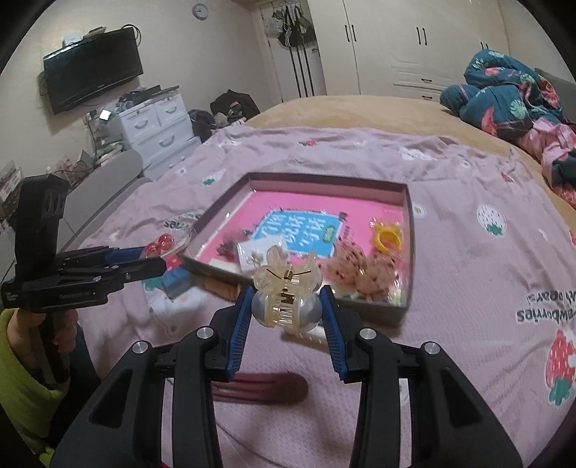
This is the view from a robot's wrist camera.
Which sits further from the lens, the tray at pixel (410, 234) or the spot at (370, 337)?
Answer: The tray at pixel (410, 234)
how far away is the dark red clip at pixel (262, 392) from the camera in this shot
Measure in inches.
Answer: 6.3 inches
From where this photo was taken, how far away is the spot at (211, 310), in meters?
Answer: 0.249 meters
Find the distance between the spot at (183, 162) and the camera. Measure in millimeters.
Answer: 635 millimeters
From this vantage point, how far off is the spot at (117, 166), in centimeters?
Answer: 93.7 centimeters
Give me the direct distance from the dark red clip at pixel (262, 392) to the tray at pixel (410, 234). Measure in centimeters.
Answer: 24.1 centimeters
